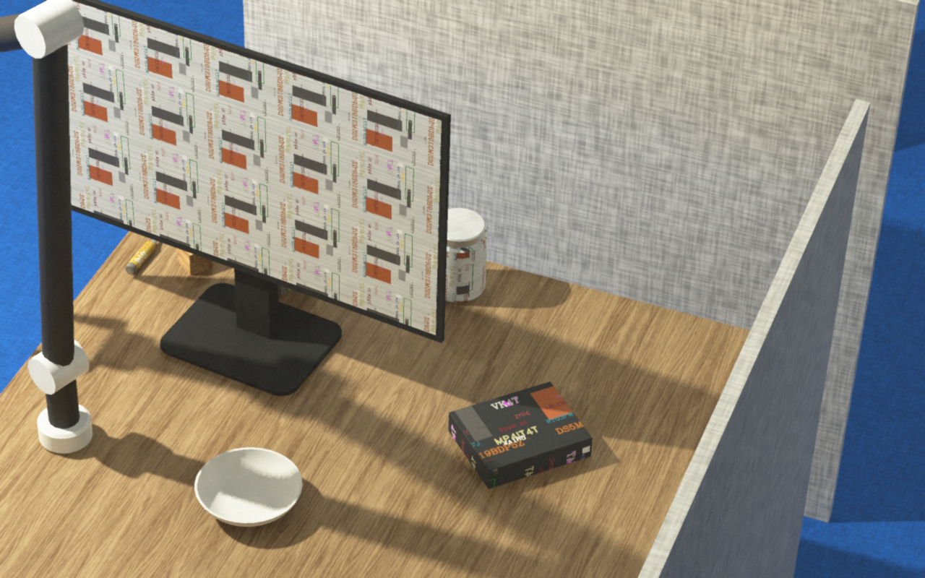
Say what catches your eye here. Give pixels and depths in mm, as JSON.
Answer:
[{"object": "marker", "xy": [140, 256], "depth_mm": 3654}, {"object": "jar", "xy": [465, 255], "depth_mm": 3555}]

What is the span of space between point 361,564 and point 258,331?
1.516 feet

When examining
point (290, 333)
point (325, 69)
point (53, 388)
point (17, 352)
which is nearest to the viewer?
point (53, 388)

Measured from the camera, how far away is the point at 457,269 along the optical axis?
3570 mm

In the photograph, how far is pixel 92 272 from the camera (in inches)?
181.93

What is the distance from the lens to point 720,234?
388.7cm

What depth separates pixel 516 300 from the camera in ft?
11.90

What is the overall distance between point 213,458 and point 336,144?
0.45m

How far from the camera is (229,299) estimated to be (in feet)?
11.79

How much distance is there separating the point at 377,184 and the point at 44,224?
435 millimetres

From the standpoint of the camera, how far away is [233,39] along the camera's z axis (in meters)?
5.22

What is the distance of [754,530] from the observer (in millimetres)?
3274

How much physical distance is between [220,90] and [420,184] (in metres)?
0.30

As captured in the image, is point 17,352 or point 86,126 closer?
point 86,126

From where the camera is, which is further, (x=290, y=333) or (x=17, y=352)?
(x=17, y=352)

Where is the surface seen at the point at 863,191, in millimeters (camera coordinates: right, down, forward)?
(601, -147, 3738)

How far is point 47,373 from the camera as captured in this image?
3.26 m

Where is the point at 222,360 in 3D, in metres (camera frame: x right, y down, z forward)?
(-0.336, 0.101, 3.493)
